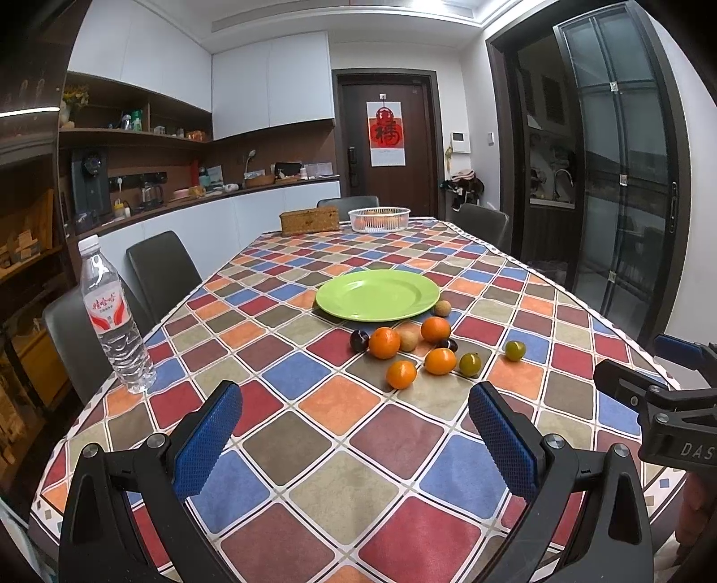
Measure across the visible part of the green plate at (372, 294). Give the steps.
Real size: about 21.7 cm
Edges: (316, 295), (439, 295)
Apparent size = 439 - 316 = 123 px
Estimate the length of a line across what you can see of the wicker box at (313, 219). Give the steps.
Real size: about 24.8 cm
Edges: (281, 224), (338, 217)
Apparent size = sqrt((338 - 281)^2 + (224 - 217)^2) = 57 px
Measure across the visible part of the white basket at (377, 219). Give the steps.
Real size: about 23.8 cm
Edges: (350, 219), (408, 219)
Apparent size = 408 - 350 = 58 px
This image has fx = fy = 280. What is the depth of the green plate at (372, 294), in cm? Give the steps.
Depth = focal length * real size / apparent size = 280 * 21.7 / 123 = 49.4 cm
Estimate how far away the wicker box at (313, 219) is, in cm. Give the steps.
Depth = focal length * real size / apparent size = 280 * 24.8 / 57 = 121.8 cm
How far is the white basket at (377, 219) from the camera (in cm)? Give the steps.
Depth = focal length * real size / apparent size = 280 * 23.8 / 58 = 114.9 cm
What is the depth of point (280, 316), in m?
0.47
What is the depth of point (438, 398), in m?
0.28
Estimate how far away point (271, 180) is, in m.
2.09
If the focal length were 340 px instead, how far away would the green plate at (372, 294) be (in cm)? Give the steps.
Depth = focal length * real size / apparent size = 340 * 21.7 / 123 = 60.0 cm
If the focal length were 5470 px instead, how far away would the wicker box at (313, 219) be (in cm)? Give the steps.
Depth = focal length * real size / apparent size = 5470 * 24.8 / 57 = 2379.9 cm
